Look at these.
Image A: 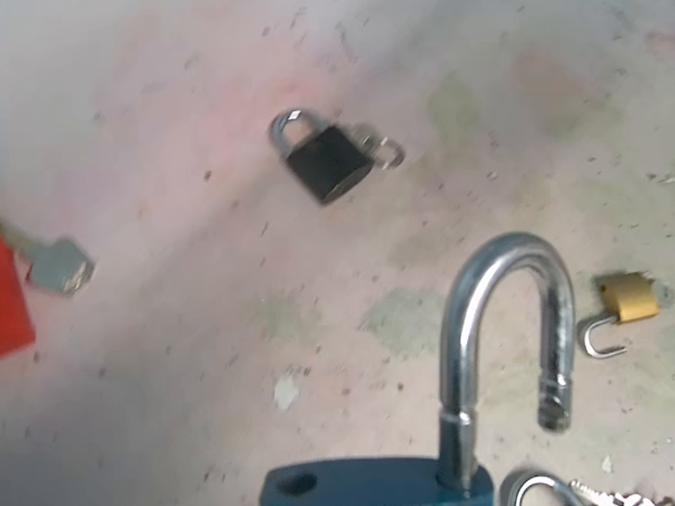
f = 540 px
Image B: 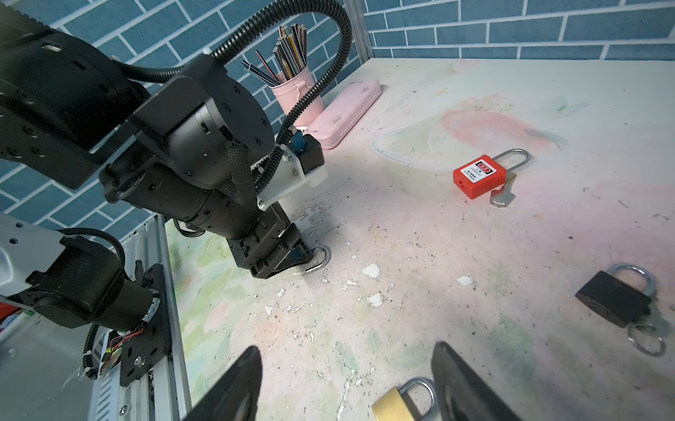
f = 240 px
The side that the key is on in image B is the right.
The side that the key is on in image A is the left.
